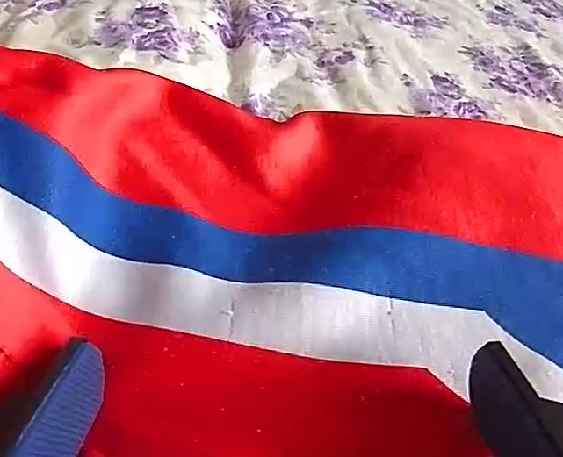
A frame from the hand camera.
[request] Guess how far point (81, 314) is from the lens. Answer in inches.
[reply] 4.4 in
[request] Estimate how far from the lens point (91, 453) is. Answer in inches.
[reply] 3.7 in
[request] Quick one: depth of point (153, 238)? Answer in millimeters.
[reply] 126 mm
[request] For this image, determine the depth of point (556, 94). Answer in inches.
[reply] 11.0 in
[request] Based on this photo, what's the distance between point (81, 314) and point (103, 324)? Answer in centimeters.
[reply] 0.5 cm
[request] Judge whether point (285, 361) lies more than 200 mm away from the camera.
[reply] no
